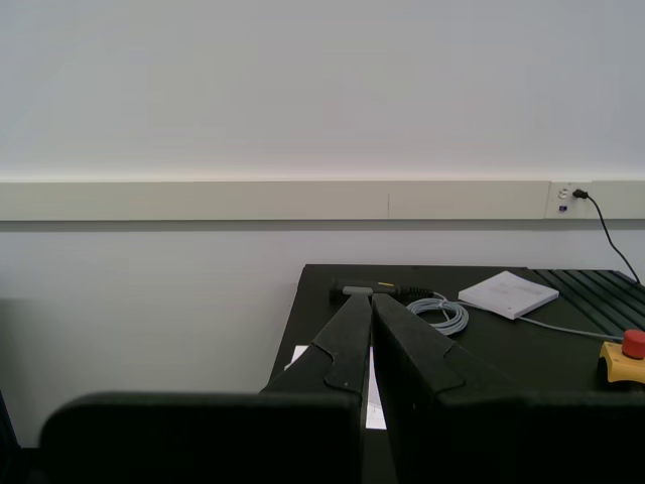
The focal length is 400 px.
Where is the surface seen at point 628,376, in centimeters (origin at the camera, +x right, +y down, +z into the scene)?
(47.4, 21.4, 62.3)

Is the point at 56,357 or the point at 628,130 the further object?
the point at 56,357

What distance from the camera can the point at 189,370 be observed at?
128.2cm

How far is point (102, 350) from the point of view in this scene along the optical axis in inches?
49.47

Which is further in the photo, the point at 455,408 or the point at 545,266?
the point at 545,266

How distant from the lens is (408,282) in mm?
1063

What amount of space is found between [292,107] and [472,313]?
682 millimetres

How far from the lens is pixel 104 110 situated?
3.373 feet

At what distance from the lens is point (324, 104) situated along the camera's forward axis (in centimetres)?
102.5

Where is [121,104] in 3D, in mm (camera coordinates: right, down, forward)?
(-554, -364, 1023)

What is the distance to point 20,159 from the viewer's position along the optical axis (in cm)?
106.9

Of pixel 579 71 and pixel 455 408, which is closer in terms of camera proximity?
pixel 455 408

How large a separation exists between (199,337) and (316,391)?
50.65 inches

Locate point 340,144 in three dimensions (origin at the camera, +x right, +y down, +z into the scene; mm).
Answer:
(20, -264, 1059)

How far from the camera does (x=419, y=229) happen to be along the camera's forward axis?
1.137 meters

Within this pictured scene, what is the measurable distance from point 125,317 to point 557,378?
1.171m

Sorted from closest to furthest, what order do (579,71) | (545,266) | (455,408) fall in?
(455,408)
(579,71)
(545,266)

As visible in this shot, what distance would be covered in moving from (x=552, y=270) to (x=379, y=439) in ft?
2.804

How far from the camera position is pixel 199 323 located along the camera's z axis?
4.021ft

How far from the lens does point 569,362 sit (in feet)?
2.382

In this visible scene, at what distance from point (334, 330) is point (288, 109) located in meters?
1.025

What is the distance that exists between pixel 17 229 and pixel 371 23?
1.141 metres

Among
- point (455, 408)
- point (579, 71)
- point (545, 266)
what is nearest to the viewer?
point (455, 408)
